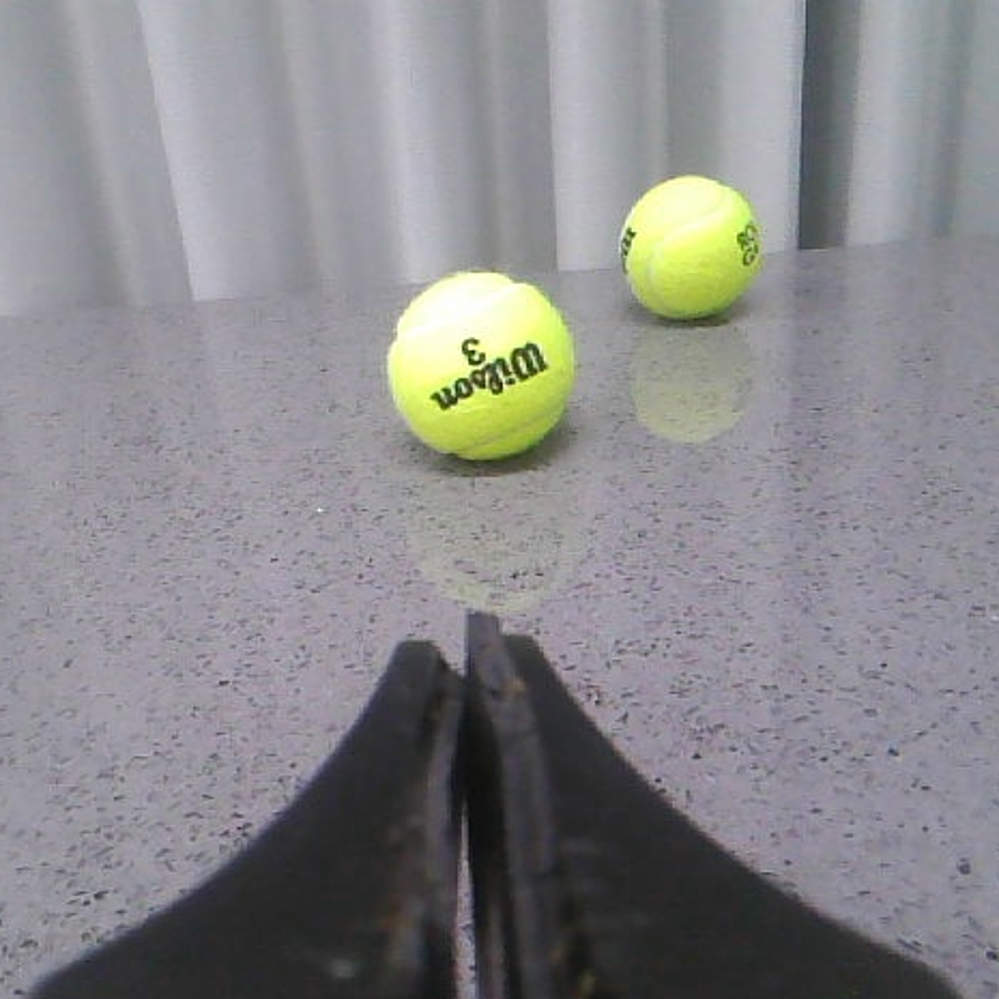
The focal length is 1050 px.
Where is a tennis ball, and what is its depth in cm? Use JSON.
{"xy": [688, 237], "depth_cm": 49.2}
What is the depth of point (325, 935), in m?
0.062
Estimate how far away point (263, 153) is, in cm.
65.1
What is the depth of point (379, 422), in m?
0.445
